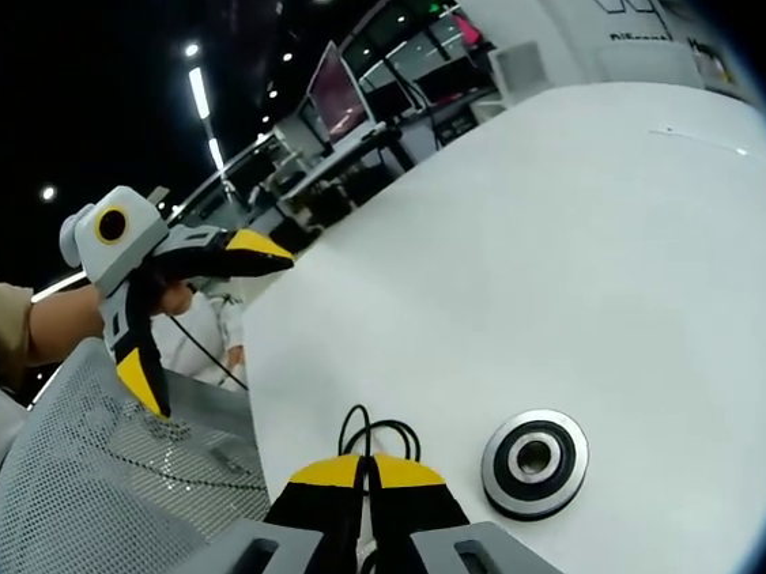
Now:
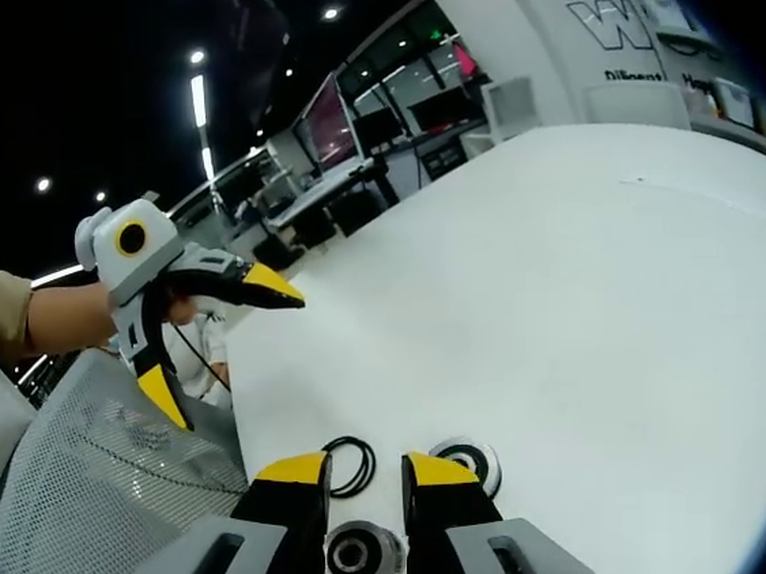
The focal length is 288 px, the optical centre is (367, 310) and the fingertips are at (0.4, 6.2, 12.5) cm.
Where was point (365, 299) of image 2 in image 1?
[386, 263]
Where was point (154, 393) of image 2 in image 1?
[130, 379]
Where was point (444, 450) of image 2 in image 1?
[514, 430]
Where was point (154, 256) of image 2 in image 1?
[137, 241]
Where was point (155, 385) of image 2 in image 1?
[131, 371]
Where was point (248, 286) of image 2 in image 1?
[231, 253]
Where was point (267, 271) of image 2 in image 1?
[252, 235]
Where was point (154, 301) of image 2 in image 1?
[141, 288]
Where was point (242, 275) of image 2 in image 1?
[225, 242]
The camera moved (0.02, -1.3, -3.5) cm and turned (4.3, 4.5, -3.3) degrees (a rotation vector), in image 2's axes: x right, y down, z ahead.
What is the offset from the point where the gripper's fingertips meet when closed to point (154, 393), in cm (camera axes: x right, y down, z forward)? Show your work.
Match in image 1: (130, 379)
Lens distortion: too large to triangulate
Depth ~ 13.8 cm
Right of the camera ~ -13.2 cm
Down from the camera ~ 5.2 cm
Offset = (right, down, depth) - fingertips = (-13.2, 5.2, 13.8) - (0.4, 6.2, 12.5) = (-13.6, -1.0, 1.3) cm
Between the fingers? no
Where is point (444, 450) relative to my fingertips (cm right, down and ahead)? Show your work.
Match in image 1: (514, 430)
Lens distortion: too large to triangulate
Depth ~ 13.3 cm
Right of the camera ~ 4.0 cm
Down from the camera ~ 7.3 cm
Offset = (right, down, depth) - fingertips = (4.0, 7.3, 13.3) - (0.4, 6.2, 12.5) = (3.6, 1.1, 0.8) cm
Between the fingers? maybe
